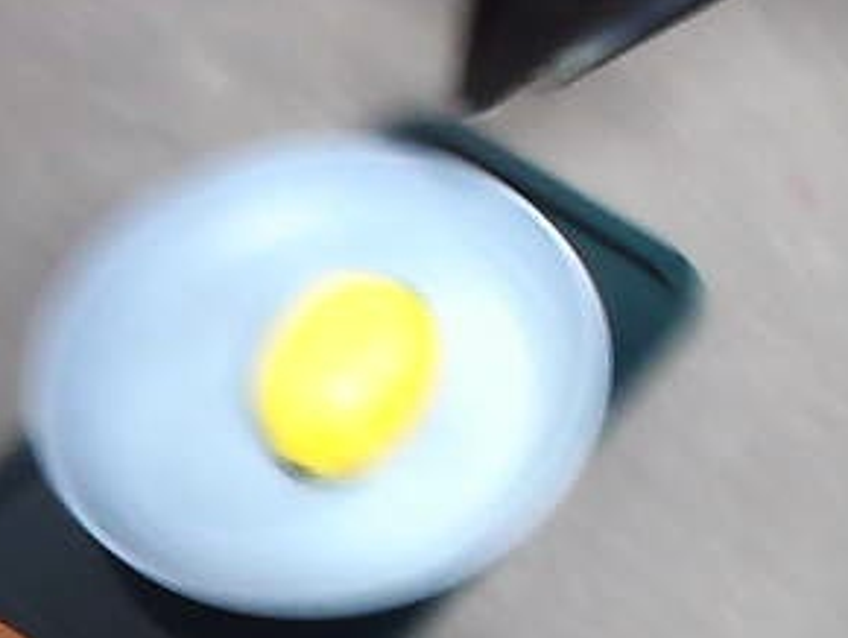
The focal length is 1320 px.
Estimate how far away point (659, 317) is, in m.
0.52
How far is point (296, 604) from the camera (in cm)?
44.7
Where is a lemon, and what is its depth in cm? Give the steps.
Position in the image: (352, 355)
Edge pixels: (320, 478), (371, 277)
Apparent size = sqrt((371 - 320)^2 + (478 - 277)^2) = 207 px
Actual size: about 7.1 cm
Distance from the camera = focal length * actual size / apparent size = 1320 * 7.1 / 207 = 45.3 cm
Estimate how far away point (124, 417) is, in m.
0.49
